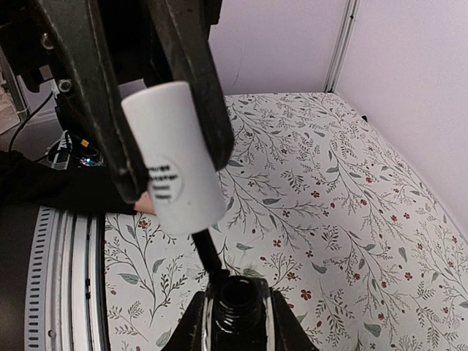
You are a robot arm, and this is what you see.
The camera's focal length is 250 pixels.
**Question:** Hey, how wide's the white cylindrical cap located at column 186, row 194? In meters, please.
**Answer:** 0.013 m

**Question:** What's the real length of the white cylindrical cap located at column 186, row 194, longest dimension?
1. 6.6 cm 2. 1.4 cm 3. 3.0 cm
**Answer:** 3

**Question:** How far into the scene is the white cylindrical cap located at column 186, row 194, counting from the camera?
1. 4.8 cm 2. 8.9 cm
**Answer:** 1

